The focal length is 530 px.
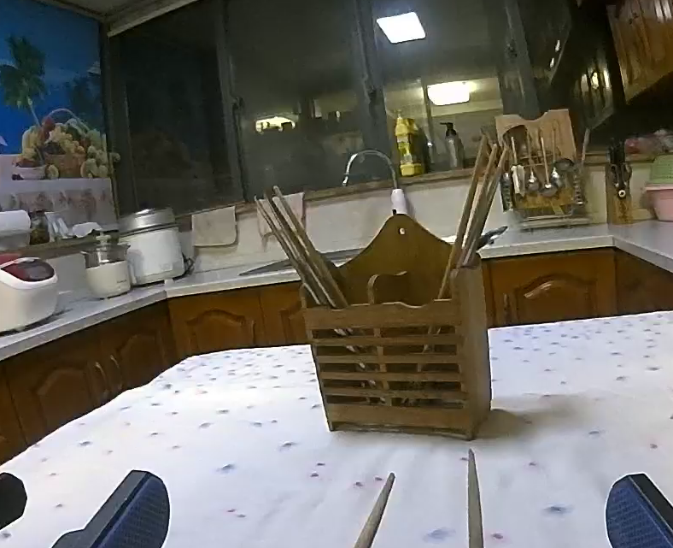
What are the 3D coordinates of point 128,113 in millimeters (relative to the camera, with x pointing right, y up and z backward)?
(-1097, 854, -2530)

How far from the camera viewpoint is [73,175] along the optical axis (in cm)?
222.4

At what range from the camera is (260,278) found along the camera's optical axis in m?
1.622

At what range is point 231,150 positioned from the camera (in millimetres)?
2383

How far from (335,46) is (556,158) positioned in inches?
43.87

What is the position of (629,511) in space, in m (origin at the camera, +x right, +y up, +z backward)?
(0.057, -0.046, -0.084)

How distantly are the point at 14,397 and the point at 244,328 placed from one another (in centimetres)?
77.2

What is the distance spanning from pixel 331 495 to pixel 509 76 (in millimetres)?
2022

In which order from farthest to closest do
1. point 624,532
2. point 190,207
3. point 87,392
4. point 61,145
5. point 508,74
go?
point 190,207
point 61,145
point 508,74
point 87,392
point 624,532

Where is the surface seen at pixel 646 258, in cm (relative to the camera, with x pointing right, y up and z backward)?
(64.8, 4.5, -97.3)

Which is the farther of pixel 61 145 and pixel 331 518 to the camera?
pixel 61 145

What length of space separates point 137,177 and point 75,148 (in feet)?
1.293

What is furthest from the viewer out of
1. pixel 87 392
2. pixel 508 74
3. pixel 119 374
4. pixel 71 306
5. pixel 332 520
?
pixel 508 74

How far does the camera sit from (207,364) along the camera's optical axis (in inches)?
31.28

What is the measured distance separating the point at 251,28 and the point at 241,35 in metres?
0.059

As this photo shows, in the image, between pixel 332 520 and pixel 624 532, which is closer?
pixel 624 532

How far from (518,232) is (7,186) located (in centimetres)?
199.6

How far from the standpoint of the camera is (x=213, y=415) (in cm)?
55.7

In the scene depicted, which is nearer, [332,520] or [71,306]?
[332,520]

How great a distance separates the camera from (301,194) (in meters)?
2.110

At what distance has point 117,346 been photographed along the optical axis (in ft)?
4.839

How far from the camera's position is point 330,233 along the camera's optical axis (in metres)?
2.104

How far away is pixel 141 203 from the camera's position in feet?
8.413
